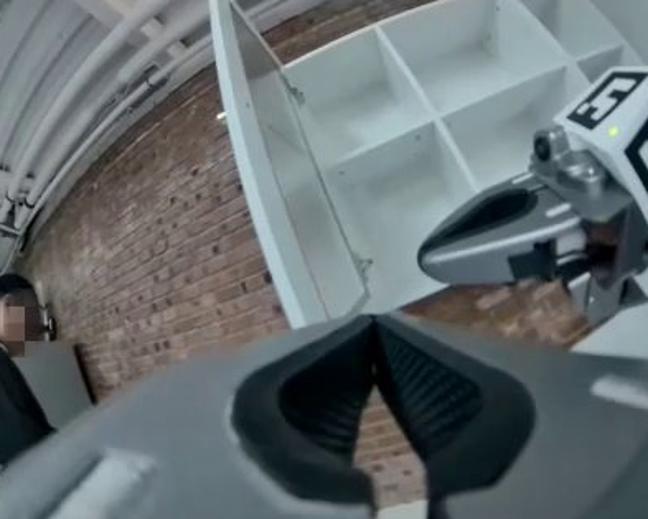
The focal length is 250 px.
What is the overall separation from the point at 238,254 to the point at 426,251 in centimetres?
90.4

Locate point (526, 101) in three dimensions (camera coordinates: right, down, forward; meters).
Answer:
(0.569, -0.417, 0.462)

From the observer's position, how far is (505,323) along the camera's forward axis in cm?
69.0

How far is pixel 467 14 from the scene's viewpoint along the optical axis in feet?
1.386

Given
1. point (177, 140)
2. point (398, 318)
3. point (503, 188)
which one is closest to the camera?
point (398, 318)

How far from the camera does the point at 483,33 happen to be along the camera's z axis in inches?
19.62

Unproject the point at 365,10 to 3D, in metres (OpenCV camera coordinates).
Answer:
(0.149, -1.081, 0.736)

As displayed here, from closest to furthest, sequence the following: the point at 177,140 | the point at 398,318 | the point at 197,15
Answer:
the point at 398,318
the point at 197,15
the point at 177,140

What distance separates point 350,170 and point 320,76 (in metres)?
0.307

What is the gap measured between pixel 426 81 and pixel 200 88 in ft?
3.636

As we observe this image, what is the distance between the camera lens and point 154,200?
3.742 feet

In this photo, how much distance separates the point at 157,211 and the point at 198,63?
798 millimetres

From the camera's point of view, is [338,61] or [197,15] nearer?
[338,61]

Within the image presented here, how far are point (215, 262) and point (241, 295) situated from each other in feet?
0.585

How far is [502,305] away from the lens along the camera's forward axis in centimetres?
68.9

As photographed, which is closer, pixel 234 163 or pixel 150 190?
pixel 234 163

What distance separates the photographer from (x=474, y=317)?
72.2 centimetres

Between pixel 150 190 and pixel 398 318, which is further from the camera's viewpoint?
pixel 150 190

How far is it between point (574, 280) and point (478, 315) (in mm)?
677

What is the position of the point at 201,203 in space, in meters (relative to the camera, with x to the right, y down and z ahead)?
(-0.534, -0.222, 1.030)

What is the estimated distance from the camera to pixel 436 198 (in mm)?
650

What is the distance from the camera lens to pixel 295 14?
2.782 feet

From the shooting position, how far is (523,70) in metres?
0.459
